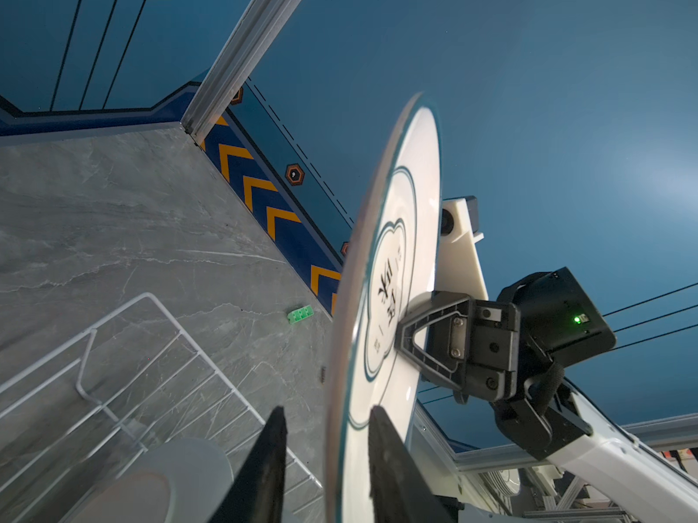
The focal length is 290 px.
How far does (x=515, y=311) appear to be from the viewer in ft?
0.746

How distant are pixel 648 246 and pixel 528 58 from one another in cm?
33.8

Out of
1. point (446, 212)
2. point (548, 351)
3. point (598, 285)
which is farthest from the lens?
point (598, 285)

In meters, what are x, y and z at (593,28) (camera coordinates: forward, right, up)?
(0.416, 0.327, 0.294)

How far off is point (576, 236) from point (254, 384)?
576 millimetres

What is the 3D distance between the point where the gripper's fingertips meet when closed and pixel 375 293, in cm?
5.2

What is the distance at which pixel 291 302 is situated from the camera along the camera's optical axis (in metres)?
0.582

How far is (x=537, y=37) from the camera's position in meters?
0.434

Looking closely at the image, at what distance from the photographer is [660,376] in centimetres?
58.2

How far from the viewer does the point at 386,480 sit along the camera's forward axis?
0.071m

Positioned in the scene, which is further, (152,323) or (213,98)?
(213,98)

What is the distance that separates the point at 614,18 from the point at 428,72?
233mm

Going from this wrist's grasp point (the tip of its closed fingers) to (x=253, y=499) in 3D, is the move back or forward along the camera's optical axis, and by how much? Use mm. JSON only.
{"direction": "back", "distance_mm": 36}

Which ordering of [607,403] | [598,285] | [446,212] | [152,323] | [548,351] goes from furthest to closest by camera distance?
1. [607,403]
2. [598,285]
3. [152,323]
4. [548,351]
5. [446,212]

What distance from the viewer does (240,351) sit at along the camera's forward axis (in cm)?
44.5

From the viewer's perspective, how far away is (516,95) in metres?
0.467

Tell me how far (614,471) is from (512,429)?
0.319ft

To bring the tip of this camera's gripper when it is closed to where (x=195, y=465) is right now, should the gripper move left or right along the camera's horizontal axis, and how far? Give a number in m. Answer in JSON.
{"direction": "left", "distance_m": 0.122}

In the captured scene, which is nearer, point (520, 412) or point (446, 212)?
point (446, 212)

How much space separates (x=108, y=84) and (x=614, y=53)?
0.710 metres

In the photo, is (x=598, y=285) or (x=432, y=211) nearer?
(x=432, y=211)

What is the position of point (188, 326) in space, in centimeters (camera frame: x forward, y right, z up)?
(39.9, -22.7, -8.5)

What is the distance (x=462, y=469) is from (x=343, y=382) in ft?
3.056

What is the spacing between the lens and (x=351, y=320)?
6.9 cm

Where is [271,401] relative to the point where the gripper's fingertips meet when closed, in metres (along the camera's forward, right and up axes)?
(0.356, -0.114, -0.153)

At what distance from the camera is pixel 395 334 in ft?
0.601

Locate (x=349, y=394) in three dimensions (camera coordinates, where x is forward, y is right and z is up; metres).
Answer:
(0.069, 0.000, -0.029)
